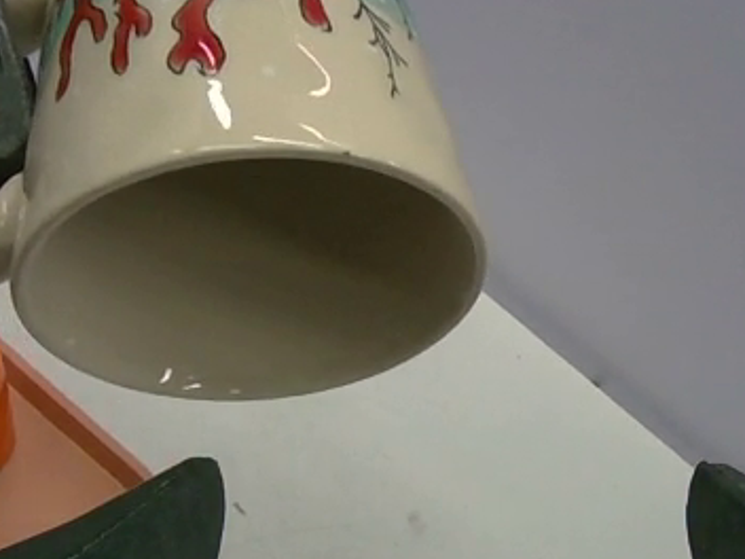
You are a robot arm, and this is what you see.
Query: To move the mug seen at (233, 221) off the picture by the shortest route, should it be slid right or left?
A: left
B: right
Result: A
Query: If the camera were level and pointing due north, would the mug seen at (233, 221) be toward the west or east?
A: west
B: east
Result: A
